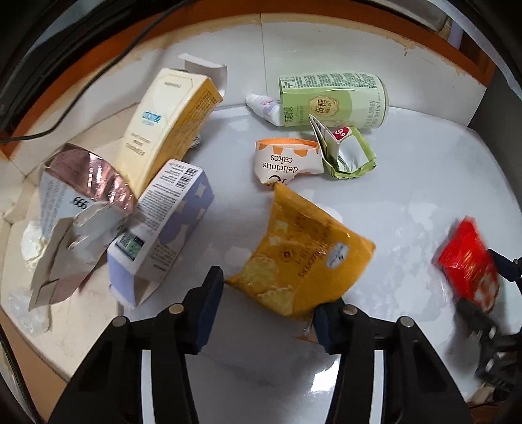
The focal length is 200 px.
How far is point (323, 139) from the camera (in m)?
0.15
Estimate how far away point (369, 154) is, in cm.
14.1
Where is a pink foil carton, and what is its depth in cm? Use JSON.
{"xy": [88, 183], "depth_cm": 10.2}
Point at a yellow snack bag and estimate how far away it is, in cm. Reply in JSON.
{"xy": [303, 258], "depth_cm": 9.4}
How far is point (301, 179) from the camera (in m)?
0.16
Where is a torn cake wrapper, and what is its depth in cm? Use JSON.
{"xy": [287, 161], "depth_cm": 14.0}
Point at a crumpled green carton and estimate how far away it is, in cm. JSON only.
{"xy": [346, 157], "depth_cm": 15.2}
